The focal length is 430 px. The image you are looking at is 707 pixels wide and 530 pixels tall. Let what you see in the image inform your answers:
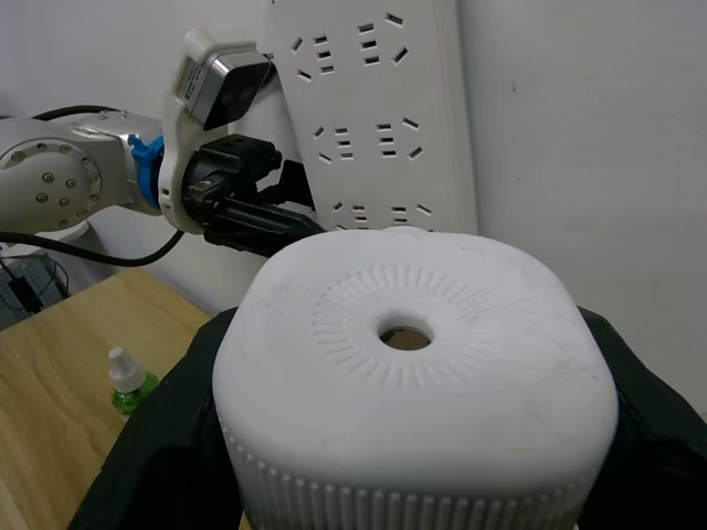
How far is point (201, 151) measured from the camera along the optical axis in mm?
245

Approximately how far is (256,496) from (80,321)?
0.608 metres

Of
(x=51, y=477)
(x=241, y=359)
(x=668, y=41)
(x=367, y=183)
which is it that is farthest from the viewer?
(x=51, y=477)

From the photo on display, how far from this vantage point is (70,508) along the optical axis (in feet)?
1.148

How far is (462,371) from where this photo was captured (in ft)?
0.198

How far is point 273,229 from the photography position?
22.3cm

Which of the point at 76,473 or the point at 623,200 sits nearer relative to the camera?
the point at 623,200

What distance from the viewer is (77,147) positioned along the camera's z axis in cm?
24.1

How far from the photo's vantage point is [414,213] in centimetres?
22.5

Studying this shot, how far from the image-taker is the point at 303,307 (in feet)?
0.231

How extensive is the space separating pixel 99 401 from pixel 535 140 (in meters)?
0.469

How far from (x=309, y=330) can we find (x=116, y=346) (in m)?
0.536

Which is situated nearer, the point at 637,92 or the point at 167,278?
the point at 637,92

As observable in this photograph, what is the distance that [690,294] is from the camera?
0.575 feet

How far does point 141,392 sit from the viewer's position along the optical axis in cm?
41.1

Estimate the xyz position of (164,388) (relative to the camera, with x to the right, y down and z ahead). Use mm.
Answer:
(-29, 20, 67)

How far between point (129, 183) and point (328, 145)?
133mm

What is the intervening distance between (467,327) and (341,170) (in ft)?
0.591

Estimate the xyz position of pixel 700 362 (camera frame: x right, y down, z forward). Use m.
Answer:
(0.153, 0.044, 0.186)

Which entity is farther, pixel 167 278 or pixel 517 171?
pixel 167 278

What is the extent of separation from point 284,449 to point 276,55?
0.209 metres

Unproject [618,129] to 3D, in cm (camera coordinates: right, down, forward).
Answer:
(10.3, -5.2, 16.5)

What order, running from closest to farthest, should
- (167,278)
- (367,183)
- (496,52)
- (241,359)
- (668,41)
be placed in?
(241,359) → (668,41) → (496,52) → (367,183) → (167,278)
